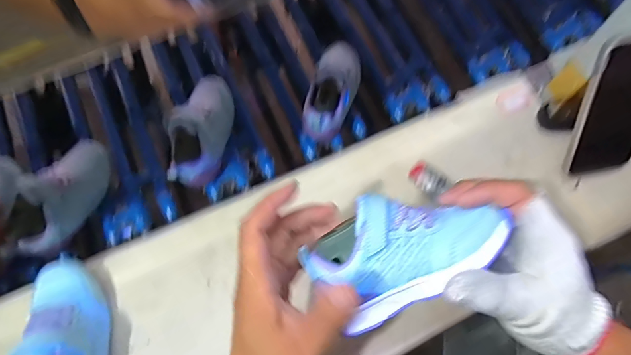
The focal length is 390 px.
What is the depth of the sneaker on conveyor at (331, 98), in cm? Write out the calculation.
Edge pixels: (348, 43), (316, 142)
Physical size ≈ 14.1 cm
Size in pixels = sqrt((348 - 316)^2 + (142 - 43)^2) = 104 px
Distance from the camera = focal length * physical size / size in pixels = 390 * 14.1 / 104 = 52.9 cm
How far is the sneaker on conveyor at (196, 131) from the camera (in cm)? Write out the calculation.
Edge pixels: (215, 75), (182, 184)
Physical size ≈ 14.9 cm
Size in pixels = sqrt((215 - 182)^2 + (184 - 75)^2) = 114 px
Distance from the camera = focal length * physical size / size in pixels = 390 * 14.9 / 114 = 51.0 cm
